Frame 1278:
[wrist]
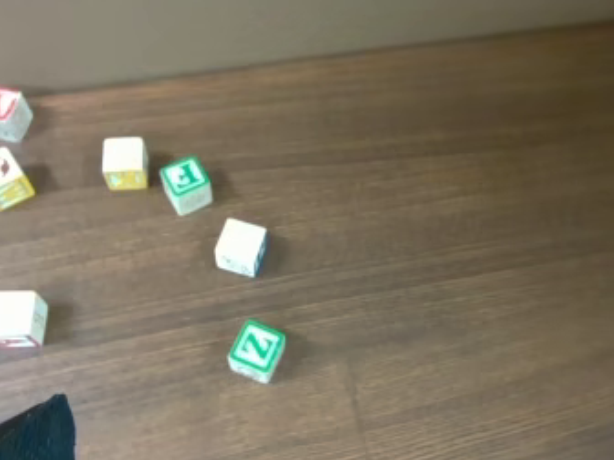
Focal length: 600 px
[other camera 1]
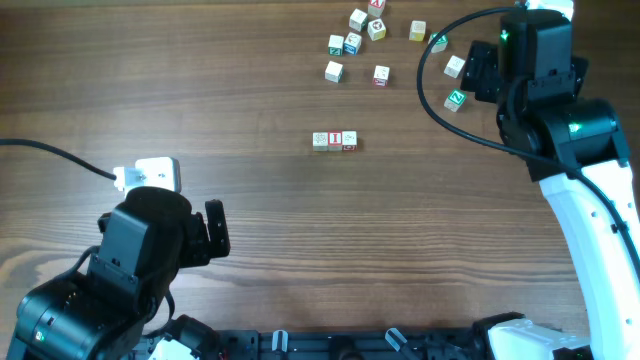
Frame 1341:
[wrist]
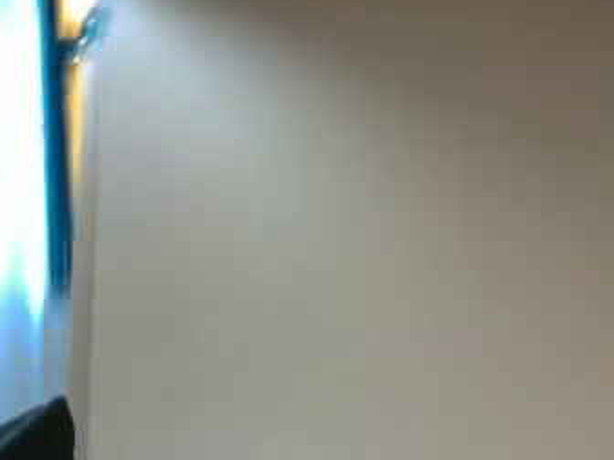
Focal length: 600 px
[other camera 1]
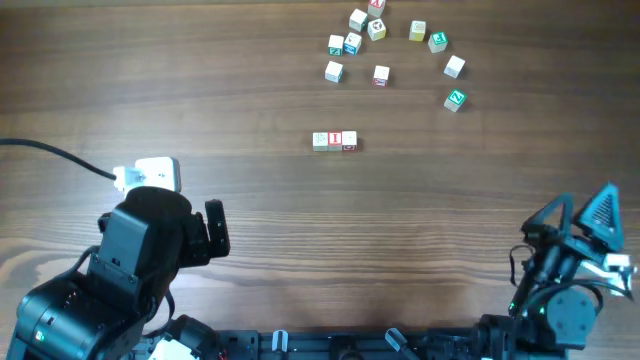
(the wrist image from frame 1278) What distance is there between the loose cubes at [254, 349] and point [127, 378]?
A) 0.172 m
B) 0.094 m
B
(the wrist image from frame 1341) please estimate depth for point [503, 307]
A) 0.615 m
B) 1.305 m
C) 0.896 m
A
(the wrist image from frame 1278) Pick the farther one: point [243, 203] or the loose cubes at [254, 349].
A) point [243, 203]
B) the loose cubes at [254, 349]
A
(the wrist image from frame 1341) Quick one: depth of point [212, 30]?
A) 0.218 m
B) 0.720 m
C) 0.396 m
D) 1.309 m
B
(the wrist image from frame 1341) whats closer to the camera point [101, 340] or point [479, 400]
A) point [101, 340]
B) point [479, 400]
B
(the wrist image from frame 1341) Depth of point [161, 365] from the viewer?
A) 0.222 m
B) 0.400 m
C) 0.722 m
C
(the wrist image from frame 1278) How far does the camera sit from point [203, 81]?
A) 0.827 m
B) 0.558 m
B
